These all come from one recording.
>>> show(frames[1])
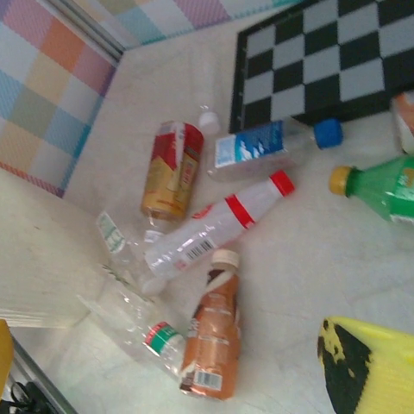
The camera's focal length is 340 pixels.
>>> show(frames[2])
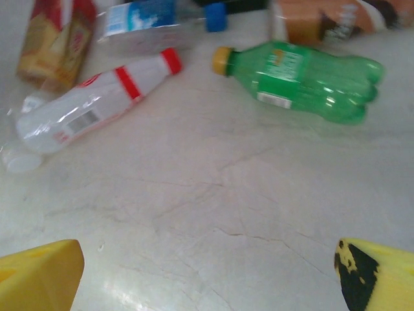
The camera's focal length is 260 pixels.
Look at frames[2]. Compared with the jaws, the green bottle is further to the right in the image.
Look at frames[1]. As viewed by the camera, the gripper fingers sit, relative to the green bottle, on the left.
